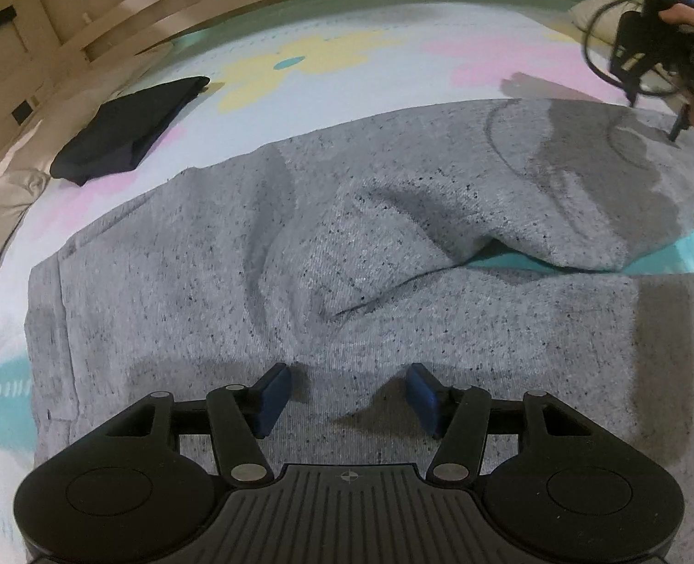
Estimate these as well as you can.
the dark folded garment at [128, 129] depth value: 0.374 m
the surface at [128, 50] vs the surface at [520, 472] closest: the surface at [520, 472]
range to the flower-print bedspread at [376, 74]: 0.352 m
